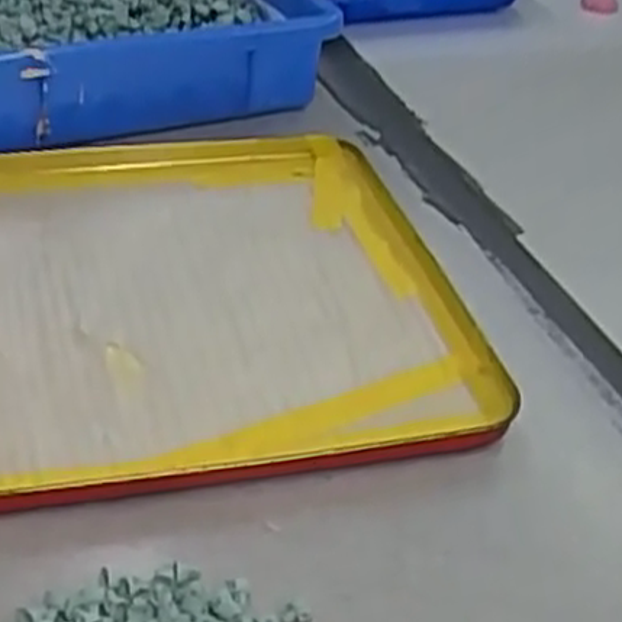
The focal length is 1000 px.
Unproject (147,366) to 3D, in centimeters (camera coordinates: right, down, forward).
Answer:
(-6.9, 2.3, 42.0)

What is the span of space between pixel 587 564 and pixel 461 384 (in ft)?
0.30

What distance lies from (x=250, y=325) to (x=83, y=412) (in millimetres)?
83

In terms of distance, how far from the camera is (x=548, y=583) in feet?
1.12

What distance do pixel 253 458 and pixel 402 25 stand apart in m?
0.48

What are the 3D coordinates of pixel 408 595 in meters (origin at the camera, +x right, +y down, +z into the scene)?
(0.032, 0.094, 0.333)

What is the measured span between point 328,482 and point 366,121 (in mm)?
305

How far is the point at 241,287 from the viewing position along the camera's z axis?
1.496 ft

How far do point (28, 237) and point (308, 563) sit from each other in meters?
0.24

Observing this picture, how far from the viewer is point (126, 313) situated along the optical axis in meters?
0.44

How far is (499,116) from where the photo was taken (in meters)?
0.60

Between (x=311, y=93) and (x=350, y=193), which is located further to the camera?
(x=311, y=93)

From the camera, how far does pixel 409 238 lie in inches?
19.40

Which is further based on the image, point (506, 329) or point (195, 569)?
point (506, 329)

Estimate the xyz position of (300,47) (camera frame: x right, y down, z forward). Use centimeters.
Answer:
(-0.6, -15.1, 57.4)

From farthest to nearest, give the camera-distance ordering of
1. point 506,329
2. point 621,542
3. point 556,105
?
point 556,105 > point 506,329 > point 621,542

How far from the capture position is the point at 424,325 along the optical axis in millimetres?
443

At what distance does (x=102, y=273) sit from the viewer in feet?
1.50

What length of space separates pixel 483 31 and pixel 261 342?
1.413 feet

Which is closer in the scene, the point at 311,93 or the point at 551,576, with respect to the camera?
the point at 551,576

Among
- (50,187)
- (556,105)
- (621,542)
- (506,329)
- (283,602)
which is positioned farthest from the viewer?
(556,105)

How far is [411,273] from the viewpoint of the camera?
18.61 inches

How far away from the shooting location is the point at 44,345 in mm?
423
